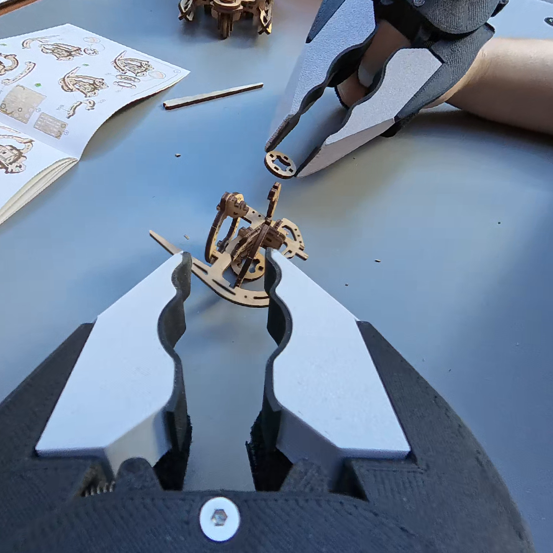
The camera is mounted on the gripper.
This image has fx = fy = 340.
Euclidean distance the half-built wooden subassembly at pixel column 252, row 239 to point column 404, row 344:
4.1 in
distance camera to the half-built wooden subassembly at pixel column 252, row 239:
7.0 in
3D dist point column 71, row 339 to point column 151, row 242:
5.0 in
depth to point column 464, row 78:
11.5 in
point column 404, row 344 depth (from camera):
7.8 in
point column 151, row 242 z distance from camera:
7.8 in
